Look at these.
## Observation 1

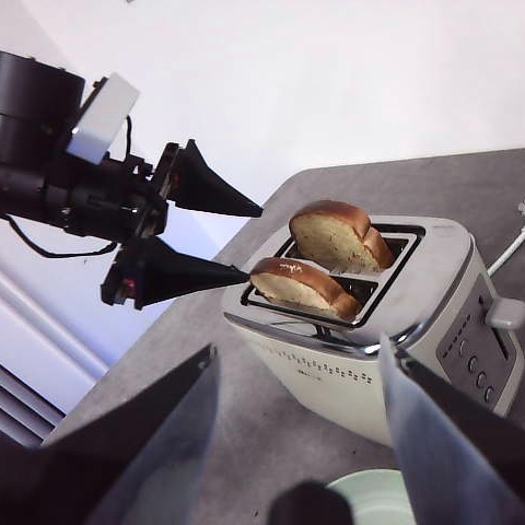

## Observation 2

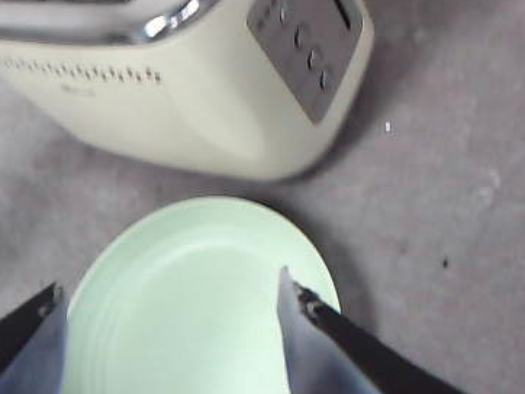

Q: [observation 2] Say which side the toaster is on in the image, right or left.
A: left
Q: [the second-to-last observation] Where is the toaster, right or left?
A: right
